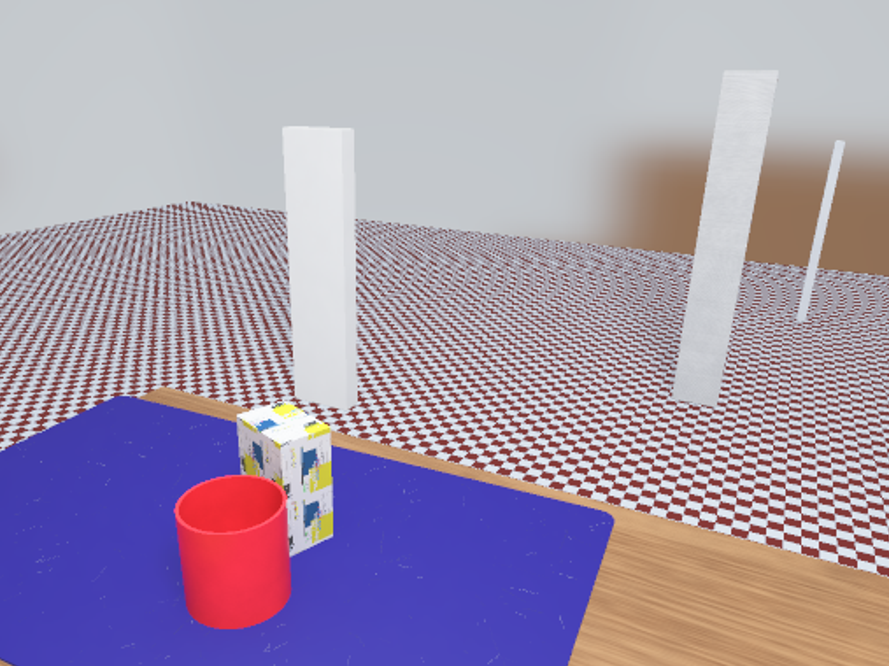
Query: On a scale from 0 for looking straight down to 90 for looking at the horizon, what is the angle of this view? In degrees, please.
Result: 71°
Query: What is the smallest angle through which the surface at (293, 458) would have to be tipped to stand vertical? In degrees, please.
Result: 0°
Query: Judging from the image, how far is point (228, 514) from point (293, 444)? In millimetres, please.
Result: 88 millimeters
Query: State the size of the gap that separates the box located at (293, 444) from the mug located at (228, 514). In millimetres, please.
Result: 14 millimeters
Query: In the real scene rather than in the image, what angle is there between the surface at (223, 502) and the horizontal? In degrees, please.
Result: 90°
